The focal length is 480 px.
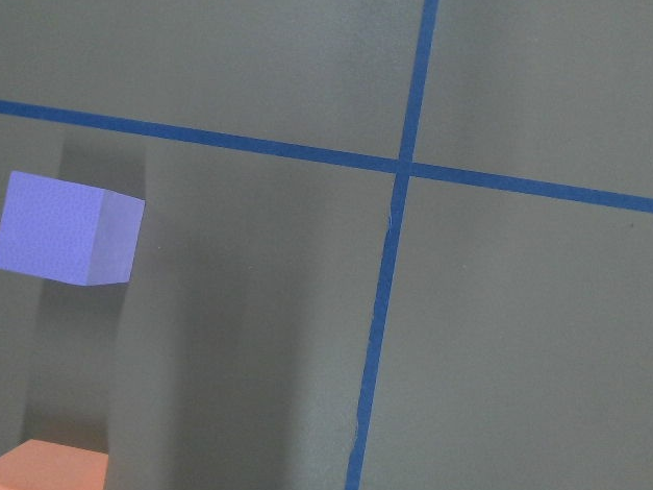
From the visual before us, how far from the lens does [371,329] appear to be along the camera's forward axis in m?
0.345

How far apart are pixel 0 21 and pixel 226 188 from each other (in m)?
0.213

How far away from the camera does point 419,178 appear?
34.5 centimetres

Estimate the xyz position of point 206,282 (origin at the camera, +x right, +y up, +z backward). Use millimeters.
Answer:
(-87, -27, -349)

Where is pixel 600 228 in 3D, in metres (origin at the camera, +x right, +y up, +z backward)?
(0.193, 0.011, -0.339)

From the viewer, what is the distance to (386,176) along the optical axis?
0.345 metres

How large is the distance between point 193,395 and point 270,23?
276mm

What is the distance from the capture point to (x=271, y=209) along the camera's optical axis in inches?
13.71

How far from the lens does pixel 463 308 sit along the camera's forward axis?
343 mm

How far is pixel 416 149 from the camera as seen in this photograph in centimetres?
34.5

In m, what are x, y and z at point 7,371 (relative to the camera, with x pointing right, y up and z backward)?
(-0.236, -0.094, -0.354)

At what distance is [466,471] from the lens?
0.342 m

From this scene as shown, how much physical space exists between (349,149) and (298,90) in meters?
0.057

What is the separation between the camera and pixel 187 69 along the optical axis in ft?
1.152

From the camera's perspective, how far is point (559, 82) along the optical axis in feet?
1.119

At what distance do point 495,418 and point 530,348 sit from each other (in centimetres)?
5.6

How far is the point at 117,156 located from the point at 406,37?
0.228m

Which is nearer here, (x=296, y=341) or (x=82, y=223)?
(x=82, y=223)

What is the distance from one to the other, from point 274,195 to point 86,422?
21.6 centimetres

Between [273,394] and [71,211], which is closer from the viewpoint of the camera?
[71,211]

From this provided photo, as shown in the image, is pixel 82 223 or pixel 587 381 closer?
pixel 82 223
